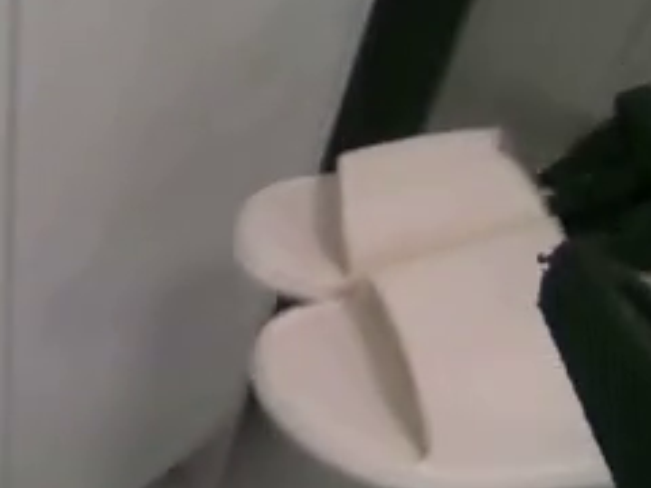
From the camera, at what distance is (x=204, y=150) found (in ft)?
1.345

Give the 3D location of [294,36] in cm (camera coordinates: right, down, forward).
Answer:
(-1.8, -9.9, 43.8)

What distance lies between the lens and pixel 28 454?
1.329 ft

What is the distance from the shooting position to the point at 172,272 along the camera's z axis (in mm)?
440

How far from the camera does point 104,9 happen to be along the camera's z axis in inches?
11.94

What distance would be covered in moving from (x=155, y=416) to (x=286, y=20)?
0.240m

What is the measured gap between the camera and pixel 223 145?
425 mm

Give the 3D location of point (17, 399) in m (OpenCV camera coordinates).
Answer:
(-0.136, 0.069, 0.373)

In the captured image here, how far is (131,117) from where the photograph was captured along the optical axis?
1.141ft

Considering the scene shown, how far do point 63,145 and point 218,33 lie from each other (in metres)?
0.094

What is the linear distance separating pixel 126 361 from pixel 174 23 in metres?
0.182

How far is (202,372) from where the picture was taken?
53.9 cm

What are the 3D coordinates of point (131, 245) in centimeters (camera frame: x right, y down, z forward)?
(-8.9, 0.0, 39.4)

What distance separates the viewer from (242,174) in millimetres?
456

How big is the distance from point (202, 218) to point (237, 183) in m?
0.030

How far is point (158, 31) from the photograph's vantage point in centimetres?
33.9
